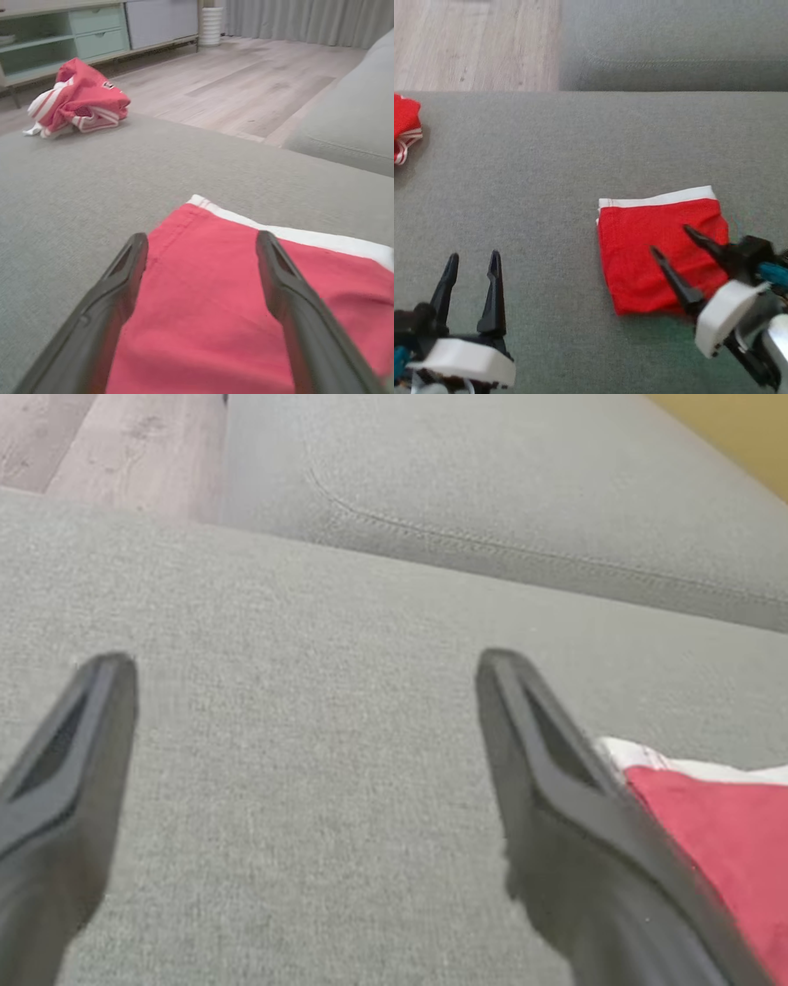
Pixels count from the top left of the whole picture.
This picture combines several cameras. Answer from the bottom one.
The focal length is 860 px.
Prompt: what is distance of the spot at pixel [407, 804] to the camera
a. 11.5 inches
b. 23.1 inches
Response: a

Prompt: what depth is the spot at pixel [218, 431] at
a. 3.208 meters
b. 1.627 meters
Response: b

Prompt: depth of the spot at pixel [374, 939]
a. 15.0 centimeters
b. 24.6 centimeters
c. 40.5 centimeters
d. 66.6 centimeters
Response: b

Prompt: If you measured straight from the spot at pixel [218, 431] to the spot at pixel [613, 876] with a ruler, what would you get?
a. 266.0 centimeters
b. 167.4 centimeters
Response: b

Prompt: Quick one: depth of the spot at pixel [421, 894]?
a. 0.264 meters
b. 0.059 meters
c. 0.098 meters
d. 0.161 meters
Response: a

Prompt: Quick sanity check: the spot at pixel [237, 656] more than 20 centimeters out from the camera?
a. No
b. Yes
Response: b

